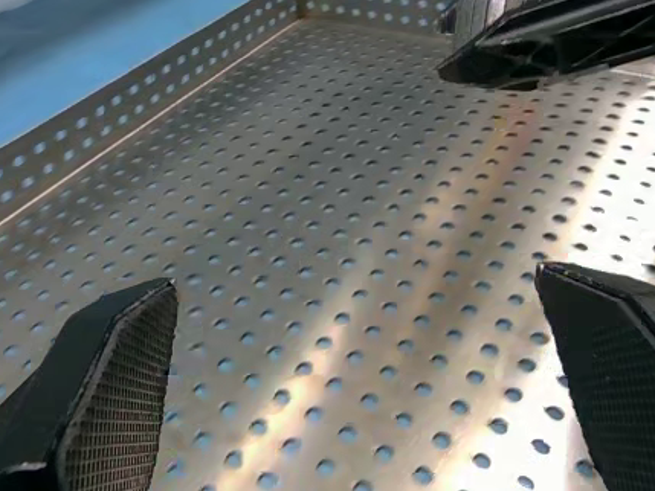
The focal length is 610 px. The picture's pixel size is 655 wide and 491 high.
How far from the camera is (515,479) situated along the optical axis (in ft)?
0.66

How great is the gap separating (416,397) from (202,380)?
0.08m

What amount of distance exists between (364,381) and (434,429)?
0.099 ft

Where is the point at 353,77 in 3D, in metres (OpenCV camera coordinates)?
(0.017, -0.114, 0.399)

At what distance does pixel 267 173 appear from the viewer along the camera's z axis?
0.33 m

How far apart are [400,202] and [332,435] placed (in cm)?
12.6

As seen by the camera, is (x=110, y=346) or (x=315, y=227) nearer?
(x=110, y=346)

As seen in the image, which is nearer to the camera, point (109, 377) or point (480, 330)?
point (109, 377)

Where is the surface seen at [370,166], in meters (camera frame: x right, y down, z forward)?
(0.023, -0.042, 0.321)

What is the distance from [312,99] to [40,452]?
0.34 metres

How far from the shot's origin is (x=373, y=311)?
0.25 meters

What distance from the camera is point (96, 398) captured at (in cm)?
6.9

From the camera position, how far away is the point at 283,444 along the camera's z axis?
0.697ft

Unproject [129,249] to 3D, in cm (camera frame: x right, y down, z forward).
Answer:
(-9.8, 0.2, 29.2)

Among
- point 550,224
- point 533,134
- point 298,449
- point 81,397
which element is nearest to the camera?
point 81,397

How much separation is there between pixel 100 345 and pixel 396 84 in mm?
343

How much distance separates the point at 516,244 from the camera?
0.893 feet

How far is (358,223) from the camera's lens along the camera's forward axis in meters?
0.29

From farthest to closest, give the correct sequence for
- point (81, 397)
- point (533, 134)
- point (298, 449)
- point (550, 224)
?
point (533, 134)
point (550, 224)
point (298, 449)
point (81, 397)

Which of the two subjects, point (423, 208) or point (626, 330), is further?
point (423, 208)

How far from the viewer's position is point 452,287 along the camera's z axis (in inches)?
10.16

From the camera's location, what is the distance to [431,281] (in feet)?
0.86

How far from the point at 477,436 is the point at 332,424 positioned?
50mm
